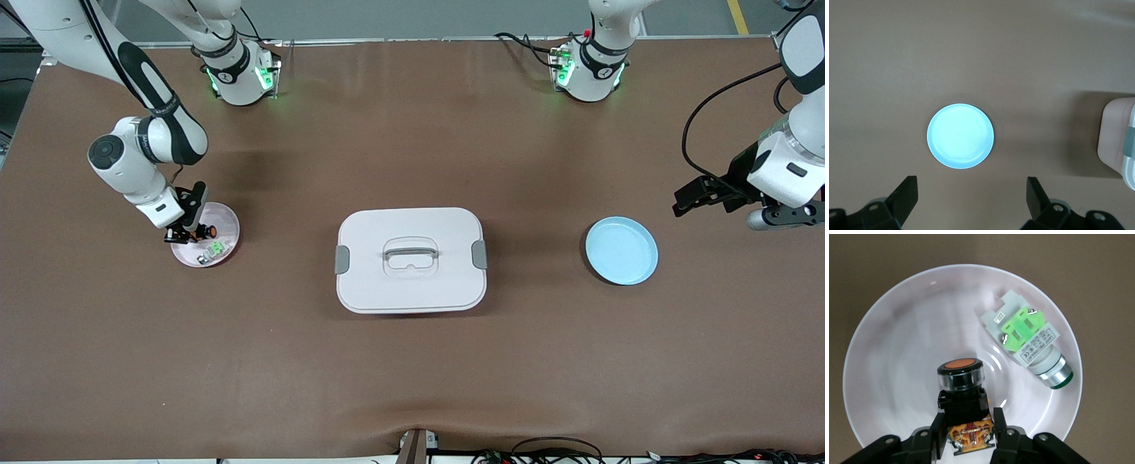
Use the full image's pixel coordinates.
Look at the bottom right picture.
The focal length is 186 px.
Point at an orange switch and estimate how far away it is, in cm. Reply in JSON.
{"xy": [961, 377], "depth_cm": 12.4}
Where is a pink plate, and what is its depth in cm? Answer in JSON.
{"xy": [886, 330], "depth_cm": 14.0}
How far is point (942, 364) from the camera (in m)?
0.152
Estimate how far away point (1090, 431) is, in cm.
18.1
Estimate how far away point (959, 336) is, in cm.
15.1
